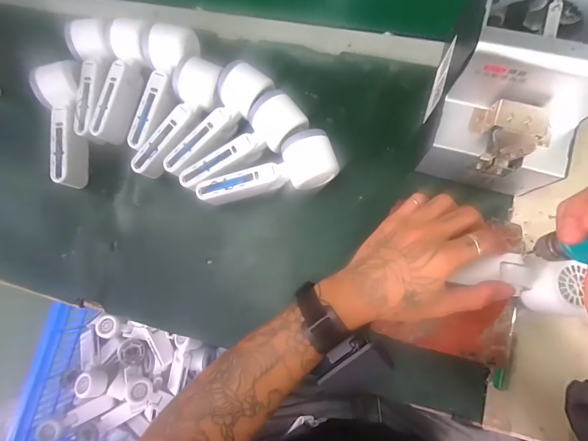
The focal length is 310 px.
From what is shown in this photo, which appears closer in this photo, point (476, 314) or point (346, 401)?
point (476, 314)

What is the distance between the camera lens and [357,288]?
294 millimetres

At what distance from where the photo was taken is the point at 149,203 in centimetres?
40.2

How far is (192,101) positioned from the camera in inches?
15.12

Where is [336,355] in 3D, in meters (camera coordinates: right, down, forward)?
(0.041, 0.129, 0.299)

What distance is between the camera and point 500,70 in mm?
262

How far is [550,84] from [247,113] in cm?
30.0

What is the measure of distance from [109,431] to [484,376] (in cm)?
80.3

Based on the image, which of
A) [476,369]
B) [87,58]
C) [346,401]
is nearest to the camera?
[476,369]

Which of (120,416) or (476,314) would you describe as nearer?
(476,314)

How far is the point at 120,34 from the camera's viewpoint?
40.0 centimetres

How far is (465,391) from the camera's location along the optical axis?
335mm

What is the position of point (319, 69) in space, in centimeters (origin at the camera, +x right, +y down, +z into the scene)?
(3.4, -20.1, 41.4)

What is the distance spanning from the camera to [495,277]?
0.295m

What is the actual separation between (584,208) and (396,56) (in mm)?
312

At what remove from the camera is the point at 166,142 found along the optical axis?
38.4 cm

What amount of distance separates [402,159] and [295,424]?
0.396 m

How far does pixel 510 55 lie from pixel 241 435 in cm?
39.8

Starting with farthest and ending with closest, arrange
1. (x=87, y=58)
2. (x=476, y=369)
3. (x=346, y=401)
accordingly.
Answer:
(x=346, y=401)
(x=87, y=58)
(x=476, y=369)

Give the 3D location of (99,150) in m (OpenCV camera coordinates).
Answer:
(-0.262, -0.094, 0.420)

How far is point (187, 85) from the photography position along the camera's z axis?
1.223 ft

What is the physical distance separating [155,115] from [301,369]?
33.2 centimetres

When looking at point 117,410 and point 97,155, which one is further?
point 117,410
